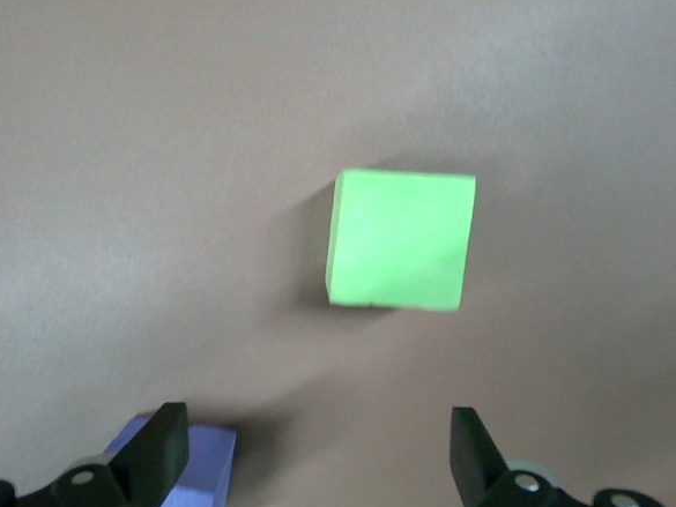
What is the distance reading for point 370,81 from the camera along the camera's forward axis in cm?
24.4

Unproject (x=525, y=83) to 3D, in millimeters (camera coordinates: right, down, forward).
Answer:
(106, -96, 250)

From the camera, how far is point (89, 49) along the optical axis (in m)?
0.233

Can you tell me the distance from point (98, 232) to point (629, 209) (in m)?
0.305

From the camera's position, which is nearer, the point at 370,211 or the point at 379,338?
the point at 370,211

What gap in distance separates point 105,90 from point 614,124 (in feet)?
0.929

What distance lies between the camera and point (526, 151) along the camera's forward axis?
10.04 inches

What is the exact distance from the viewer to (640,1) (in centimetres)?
24.9

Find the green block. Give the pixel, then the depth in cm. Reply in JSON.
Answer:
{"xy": [402, 240], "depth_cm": 19.7}

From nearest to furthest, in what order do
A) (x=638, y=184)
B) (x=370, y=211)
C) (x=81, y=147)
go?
(x=370, y=211)
(x=81, y=147)
(x=638, y=184)

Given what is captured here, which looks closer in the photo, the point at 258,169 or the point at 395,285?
the point at 395,285

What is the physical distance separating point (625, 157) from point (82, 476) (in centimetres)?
29.8

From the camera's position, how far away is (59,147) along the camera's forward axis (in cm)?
23.8

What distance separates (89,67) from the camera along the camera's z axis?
0.768ft

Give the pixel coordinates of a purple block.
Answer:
(194,468)

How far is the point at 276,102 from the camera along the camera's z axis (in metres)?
0.242

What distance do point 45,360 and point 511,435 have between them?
278mm

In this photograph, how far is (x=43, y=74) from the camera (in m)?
0.233

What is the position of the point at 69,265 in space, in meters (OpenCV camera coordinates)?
(-0.146, 0.006, 0.245)
